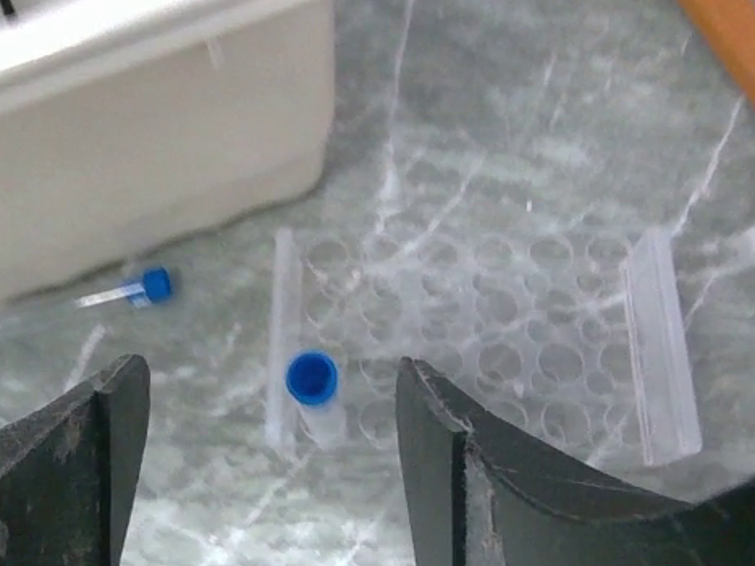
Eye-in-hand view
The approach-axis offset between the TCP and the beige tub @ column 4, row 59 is 2 in.
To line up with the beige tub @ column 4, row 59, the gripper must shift left.
